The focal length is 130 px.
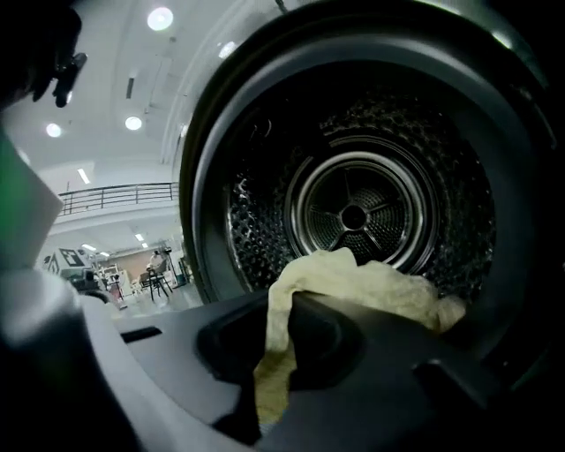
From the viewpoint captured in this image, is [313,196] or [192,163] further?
[313,196]

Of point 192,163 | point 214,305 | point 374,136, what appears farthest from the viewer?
point 374,136

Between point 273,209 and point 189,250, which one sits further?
point 273,209

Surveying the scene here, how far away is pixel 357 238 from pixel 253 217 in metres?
0.401

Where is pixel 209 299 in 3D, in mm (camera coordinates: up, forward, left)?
(-153, 224, 144)

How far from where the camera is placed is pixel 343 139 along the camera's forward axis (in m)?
0.413

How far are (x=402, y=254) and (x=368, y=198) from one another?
24.0 centimetres

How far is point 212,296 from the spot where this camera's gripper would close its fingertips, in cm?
19.4

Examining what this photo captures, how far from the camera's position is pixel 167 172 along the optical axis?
153.88 inches

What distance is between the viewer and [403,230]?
0.372 metres

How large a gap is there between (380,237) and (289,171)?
0.435 meters

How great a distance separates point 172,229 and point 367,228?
17.959ft

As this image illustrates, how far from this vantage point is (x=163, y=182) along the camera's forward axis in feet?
12.357

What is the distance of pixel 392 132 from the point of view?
11.52 inches

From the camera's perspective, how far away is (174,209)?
388.1 cm

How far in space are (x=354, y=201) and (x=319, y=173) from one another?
0.602ft

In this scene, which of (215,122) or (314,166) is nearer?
(215,122)

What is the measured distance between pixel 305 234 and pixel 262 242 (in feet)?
0.709

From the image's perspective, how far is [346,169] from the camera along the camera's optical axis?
461 millimetres

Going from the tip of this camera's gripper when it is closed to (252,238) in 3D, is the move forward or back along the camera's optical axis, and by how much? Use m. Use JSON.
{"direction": "forward", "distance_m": 0.345}

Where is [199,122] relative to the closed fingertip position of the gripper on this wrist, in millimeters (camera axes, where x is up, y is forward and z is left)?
(185, 26, 102)

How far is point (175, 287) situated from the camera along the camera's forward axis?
2.865 m

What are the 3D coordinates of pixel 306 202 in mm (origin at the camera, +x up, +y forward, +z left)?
(91, 584, -110)

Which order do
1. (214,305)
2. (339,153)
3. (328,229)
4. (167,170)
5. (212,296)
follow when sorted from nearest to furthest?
(214,305) < (212,296) < (339,153) < (328,229) < (167,170)

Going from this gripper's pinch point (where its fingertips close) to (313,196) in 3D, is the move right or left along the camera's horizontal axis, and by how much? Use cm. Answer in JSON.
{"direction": "right", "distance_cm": 14.5}

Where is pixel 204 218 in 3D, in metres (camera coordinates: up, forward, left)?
(0.008, 0.209, 0.133)

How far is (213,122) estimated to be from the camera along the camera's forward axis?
130 mm
